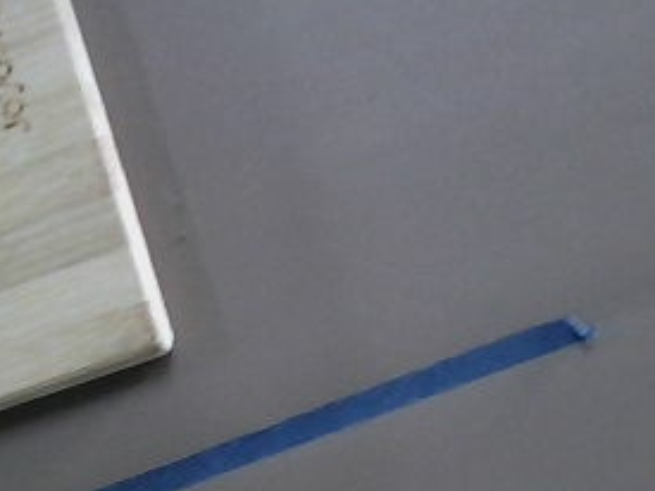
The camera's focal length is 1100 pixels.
What's the range from the camera to the point at 344,363? (in mm) -> Estimated at 370 mm.
Camera-to-point at 117,260 range? (in mm) -> Roughly 363 mm.
What distance separates the point at 203,265 from the camera? (in mm) -> Looks like 377 mm.
I'd like the distance from the camera to the point at 27,406. (in mm) -> About 373 mm from the camera.
So how far away from us is the point at 549,384 in this picture? (in mm) -> The point at 549,384 sits about 366 mm away.
What distance separates the point at 549,384 from the point at 139,41? (in mm) -> About 183 mm, straight-line.
Quick one: depth of the point at 139,41? (in mm) -> That's 390 mm.
What's the distance from my viewpoint to the point at 206,330? (in mm) -> Around 374 mm.
